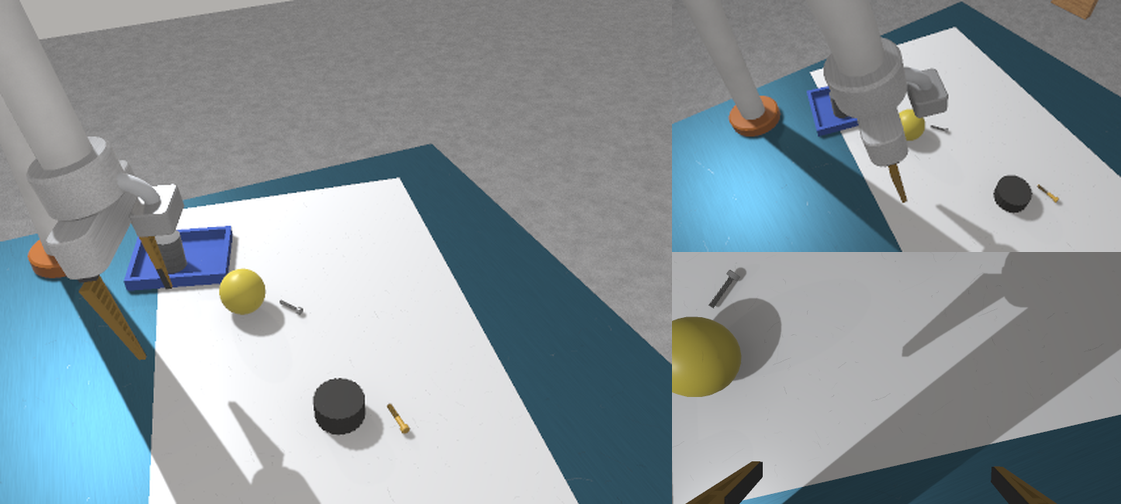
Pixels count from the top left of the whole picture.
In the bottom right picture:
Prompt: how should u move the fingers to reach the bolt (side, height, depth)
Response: left 4.8 inches / up 3.9 inches / forward 4.6 inches

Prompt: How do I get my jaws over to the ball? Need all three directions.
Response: left 4.5 inches / up 1.7 inches / forward 2.4 inches

